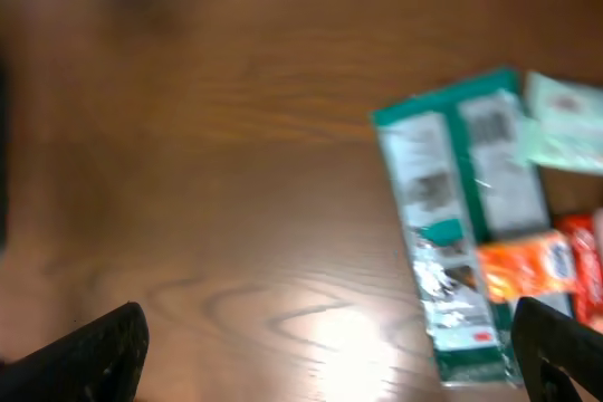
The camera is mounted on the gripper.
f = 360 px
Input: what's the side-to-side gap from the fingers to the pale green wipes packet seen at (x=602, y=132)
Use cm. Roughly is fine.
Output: right: 24 centimeters
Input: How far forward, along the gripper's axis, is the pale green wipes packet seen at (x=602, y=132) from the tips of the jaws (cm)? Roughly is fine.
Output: 24 centimeters
